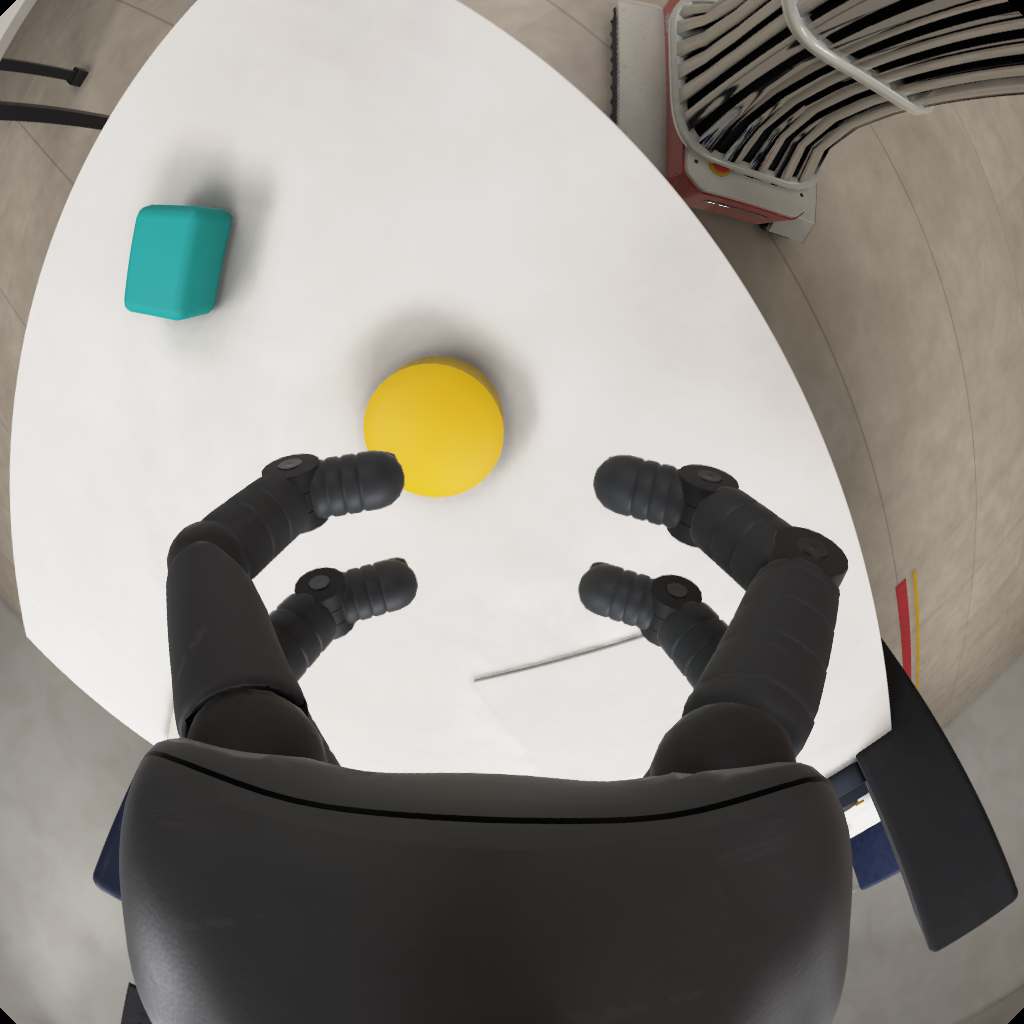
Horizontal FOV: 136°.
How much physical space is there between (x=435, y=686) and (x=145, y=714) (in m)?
0.561

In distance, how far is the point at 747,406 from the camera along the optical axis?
0.765 feet

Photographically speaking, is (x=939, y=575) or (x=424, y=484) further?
(x=939, y=575)

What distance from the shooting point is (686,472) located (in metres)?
0.101

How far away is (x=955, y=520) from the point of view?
1.207 metres

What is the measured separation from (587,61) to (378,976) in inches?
47.43

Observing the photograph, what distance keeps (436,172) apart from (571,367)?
0.130 meters

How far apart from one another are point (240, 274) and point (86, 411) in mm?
201

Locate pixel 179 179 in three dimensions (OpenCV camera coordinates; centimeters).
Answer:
(-20.5, -20.5, 15.0)

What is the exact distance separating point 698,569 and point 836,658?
0.270m

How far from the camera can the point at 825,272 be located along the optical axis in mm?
804

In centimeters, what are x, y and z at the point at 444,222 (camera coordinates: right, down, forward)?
(-3.5, -14.8, 18.4)

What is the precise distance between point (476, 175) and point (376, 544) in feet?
0.772

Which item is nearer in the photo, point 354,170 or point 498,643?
point 354,170

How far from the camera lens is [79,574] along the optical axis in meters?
0.311

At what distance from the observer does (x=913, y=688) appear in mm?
532

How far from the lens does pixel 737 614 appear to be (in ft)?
0.210

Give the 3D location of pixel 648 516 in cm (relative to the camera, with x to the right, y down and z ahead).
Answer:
(3.5, 0.1, 10.5)

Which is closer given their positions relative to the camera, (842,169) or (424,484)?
(424,484)

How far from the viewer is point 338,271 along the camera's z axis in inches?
7.64

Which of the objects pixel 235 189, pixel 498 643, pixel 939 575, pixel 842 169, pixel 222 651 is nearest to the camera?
pixel 222 651

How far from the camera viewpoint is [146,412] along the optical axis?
227 millimetres

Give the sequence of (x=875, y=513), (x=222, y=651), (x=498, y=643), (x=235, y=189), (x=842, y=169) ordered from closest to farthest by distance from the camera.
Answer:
(x=222, y=651)
(x=235, y=189)
(x=498, y=643)
(x=842, y=169)
(x=875, y=513)
